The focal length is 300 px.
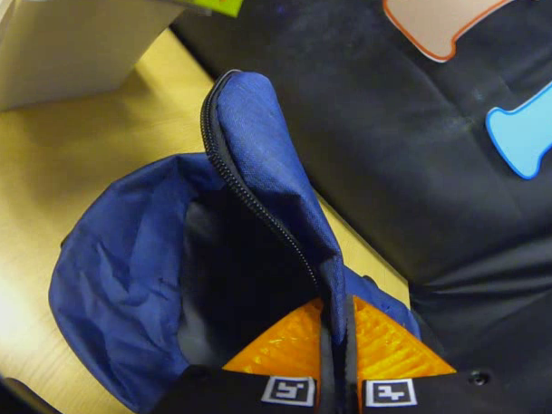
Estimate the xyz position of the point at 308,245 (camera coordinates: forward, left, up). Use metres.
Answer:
(0.120, -0.013, -0.018)

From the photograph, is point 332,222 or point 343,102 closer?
point 343,102

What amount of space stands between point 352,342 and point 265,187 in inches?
2.95

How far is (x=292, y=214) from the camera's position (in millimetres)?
115

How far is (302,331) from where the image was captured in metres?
0.108

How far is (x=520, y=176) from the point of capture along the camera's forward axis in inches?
15.26

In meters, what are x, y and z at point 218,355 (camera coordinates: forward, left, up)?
(0.170, 0.044, -0.113)

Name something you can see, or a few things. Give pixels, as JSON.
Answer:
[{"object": "schoolbag", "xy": [126, 286]}]

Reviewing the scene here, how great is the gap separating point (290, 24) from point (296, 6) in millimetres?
41

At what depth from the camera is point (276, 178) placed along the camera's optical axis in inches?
4.38

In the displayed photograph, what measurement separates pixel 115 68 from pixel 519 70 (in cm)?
60.5

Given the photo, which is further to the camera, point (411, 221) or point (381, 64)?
point (411, 221)

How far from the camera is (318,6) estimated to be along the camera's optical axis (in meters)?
0.377

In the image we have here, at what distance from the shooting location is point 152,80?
1.288ft

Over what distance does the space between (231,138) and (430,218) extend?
50.8cm

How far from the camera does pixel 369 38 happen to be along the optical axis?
1.237 feet

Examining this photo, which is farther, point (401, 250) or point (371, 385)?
point (401, 250)

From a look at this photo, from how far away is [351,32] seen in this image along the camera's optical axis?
15.06 inches
